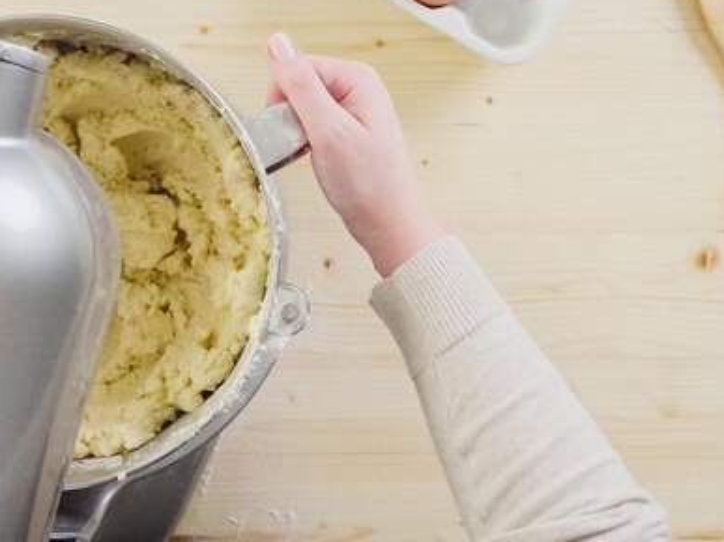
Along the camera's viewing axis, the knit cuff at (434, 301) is eighty-eight centimetres out.
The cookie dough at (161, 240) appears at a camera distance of eighty-nine centimetres.
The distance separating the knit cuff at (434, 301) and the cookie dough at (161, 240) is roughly sixteen centimetres.
